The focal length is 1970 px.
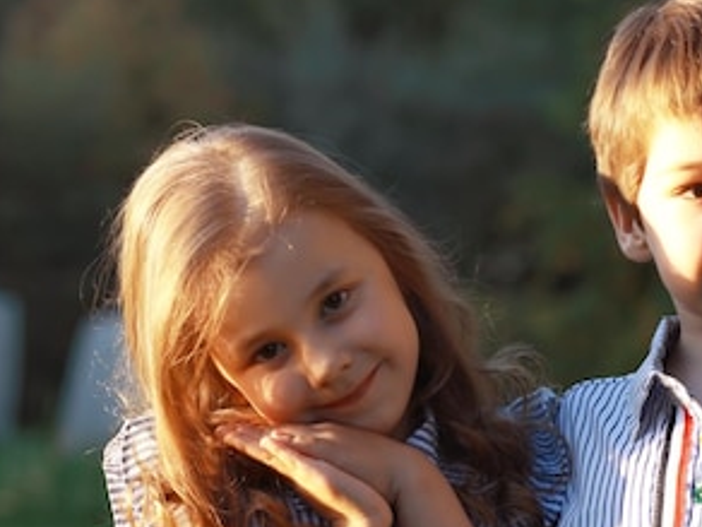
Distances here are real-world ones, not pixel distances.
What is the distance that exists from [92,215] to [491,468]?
22137mm

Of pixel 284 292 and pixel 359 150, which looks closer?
pixel 284 292

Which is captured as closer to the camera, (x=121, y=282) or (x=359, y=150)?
(x=121, y=282)

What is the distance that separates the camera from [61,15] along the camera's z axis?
27905 millimetres

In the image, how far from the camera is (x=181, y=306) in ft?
7.29

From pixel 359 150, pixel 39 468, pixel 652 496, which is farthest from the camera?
pixel 359 150

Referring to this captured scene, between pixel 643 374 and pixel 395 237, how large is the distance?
0.35 meters

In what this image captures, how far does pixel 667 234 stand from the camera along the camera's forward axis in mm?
2164

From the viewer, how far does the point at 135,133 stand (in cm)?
2533

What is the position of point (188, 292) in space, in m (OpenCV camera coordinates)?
(-0.18, 0.03, 2.22)

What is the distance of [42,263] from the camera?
80.0 feet

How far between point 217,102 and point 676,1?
23.6 metres

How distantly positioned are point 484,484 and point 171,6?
26.1 meters

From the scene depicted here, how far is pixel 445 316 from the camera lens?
2450 mm

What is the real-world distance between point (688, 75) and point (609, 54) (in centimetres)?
18

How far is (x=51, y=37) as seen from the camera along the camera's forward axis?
87.7 feet

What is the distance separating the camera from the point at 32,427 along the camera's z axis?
21.9 metres

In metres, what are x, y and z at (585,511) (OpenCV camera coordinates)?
(0.27, 0.29, 2.26)

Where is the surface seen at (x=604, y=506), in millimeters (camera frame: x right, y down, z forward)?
(287, 275, 2220)

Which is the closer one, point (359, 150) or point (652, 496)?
point (652, 496)

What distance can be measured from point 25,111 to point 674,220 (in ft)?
75.4

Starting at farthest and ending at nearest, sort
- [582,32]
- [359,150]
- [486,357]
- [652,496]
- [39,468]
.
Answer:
1. [359,150]
2. [582,32]
3. [39,468]
4. [486,357]
5. [652,496]

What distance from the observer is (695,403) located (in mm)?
2181
